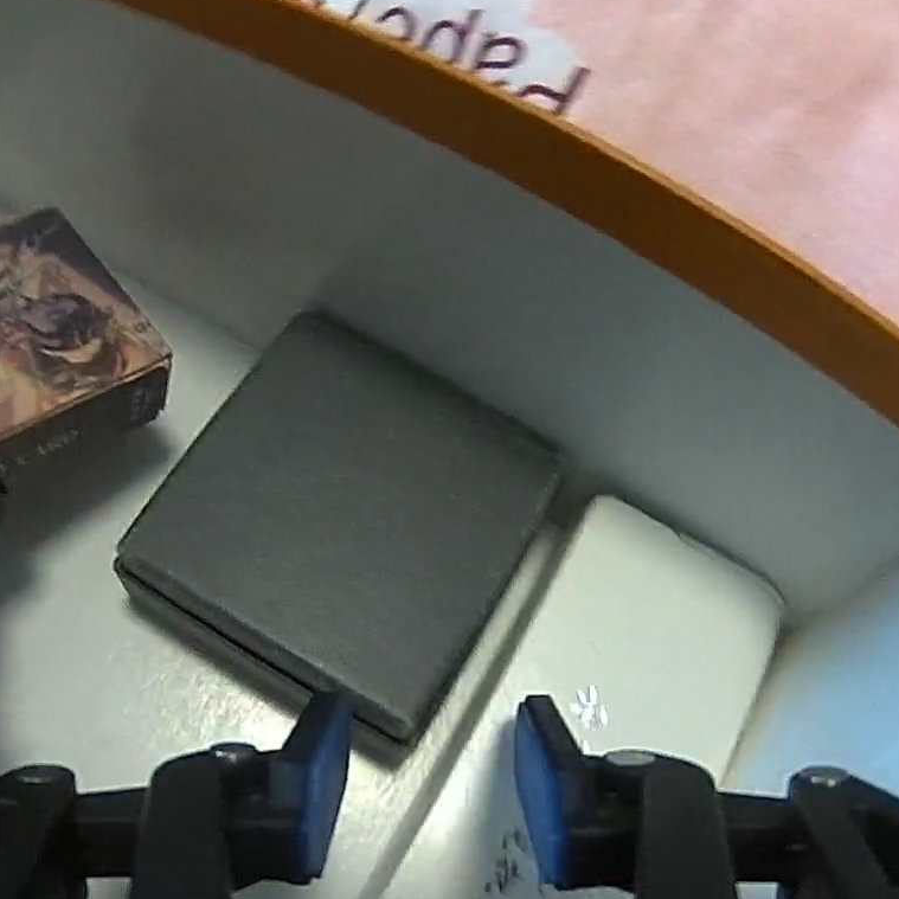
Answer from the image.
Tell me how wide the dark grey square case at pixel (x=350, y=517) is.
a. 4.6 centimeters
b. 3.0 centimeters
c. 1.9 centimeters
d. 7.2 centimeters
d.
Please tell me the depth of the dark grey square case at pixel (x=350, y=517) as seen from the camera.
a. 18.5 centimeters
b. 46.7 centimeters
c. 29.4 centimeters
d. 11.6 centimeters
a.
